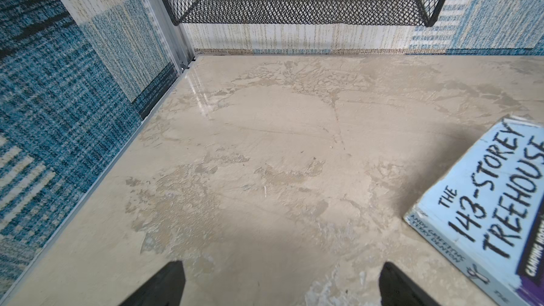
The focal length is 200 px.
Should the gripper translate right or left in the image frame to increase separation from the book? Left
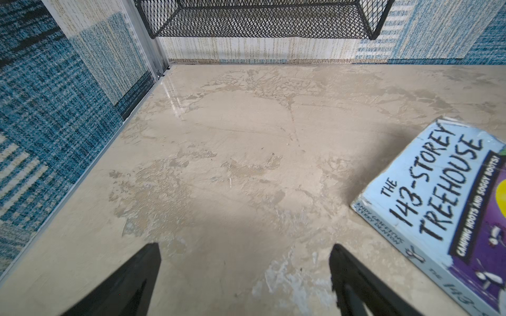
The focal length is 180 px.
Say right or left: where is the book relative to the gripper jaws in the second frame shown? Right
